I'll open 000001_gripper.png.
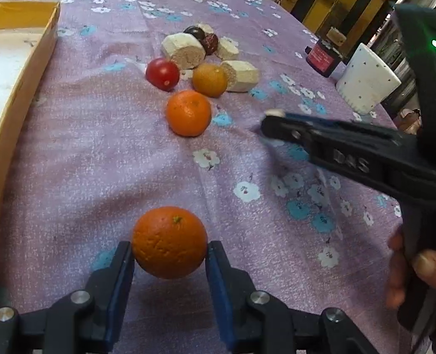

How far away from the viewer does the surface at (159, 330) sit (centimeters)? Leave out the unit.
11.4
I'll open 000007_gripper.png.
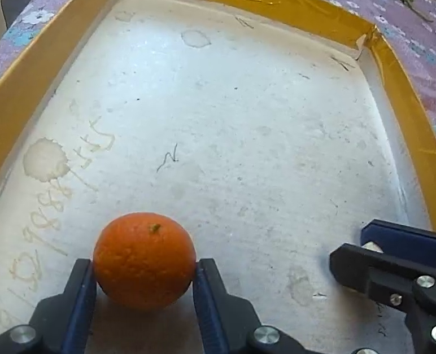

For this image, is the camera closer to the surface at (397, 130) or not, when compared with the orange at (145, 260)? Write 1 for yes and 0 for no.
0
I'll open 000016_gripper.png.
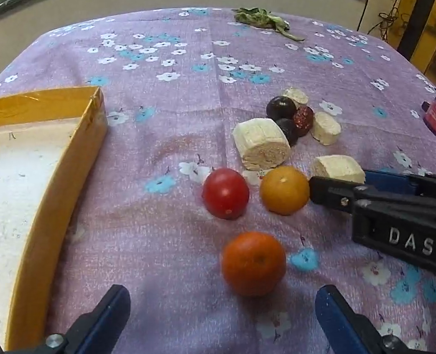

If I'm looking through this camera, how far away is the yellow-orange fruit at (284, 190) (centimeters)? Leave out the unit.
15.8
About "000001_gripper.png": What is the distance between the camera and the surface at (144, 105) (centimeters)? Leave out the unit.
19.5
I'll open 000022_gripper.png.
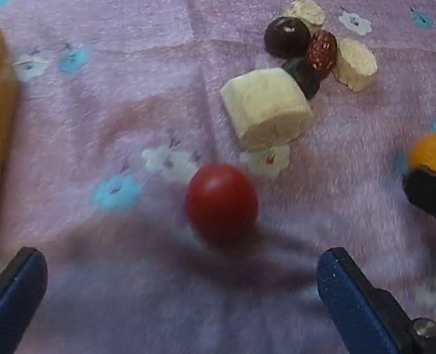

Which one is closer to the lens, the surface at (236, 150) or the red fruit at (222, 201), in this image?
red fruit at (222, 201)
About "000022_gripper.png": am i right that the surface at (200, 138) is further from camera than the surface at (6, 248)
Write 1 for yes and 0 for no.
1
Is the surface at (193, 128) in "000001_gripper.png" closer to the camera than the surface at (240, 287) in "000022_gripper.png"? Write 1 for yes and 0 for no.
0
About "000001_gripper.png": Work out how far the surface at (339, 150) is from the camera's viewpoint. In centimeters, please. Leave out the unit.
12.3
